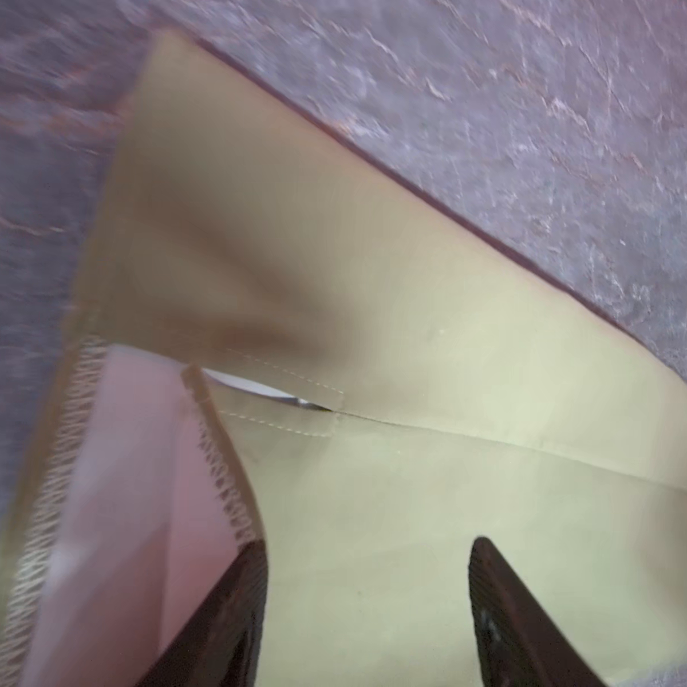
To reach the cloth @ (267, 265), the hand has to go left.
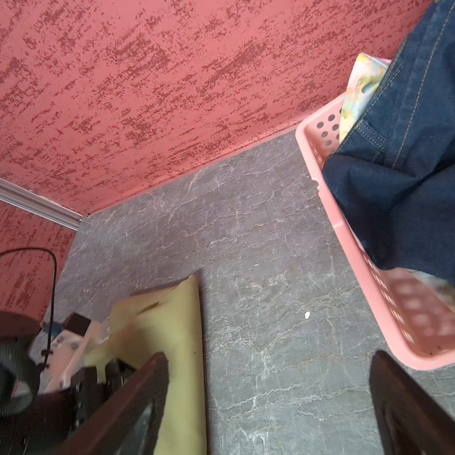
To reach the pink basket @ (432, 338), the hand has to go right.
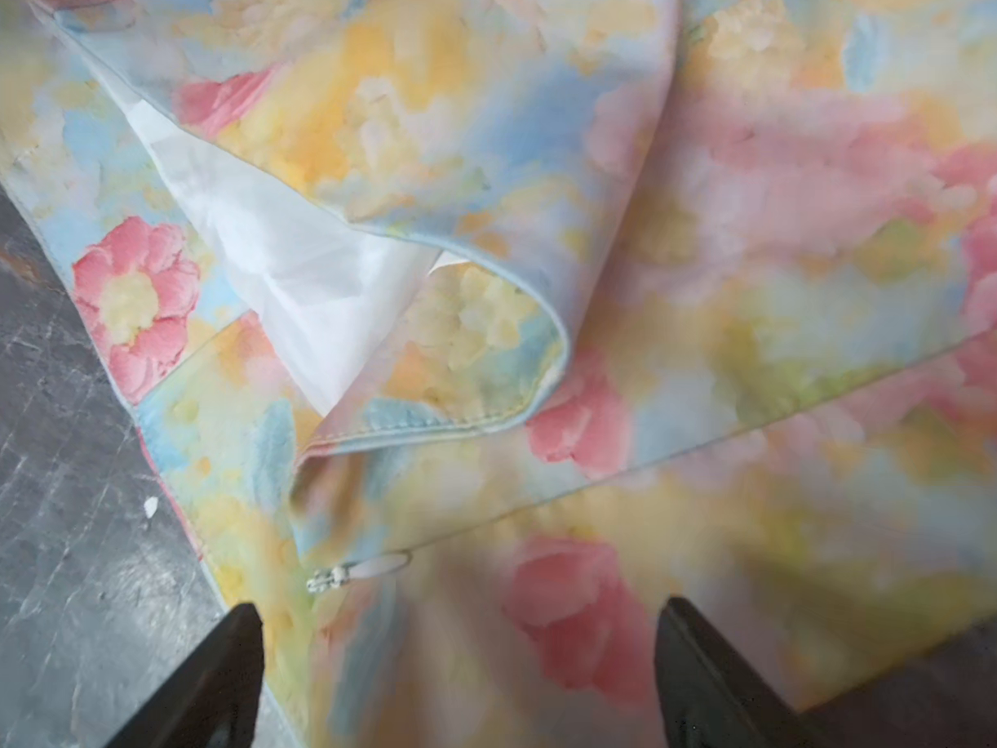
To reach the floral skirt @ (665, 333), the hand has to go right.
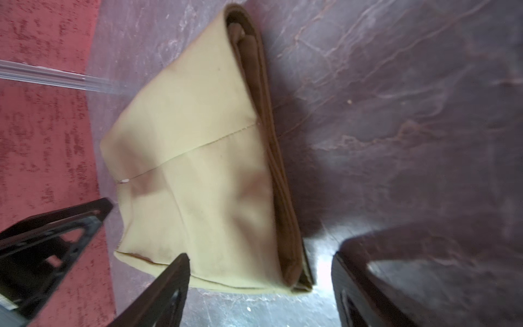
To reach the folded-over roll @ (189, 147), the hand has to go left.
